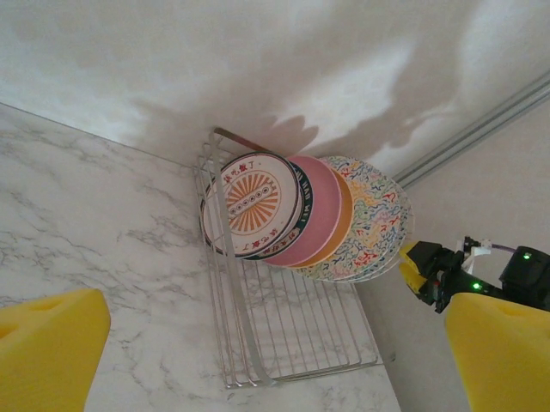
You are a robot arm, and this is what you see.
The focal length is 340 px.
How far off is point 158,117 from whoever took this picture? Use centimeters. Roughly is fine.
52 centimeters.
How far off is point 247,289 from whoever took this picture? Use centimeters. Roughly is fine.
57 centimeters.
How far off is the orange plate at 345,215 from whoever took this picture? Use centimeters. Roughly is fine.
54 centimeters.
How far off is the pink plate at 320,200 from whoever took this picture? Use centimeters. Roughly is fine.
52 centimeters.
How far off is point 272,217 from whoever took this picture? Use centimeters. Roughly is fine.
51 centimeters.
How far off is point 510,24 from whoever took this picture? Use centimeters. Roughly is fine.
53 centimeters.
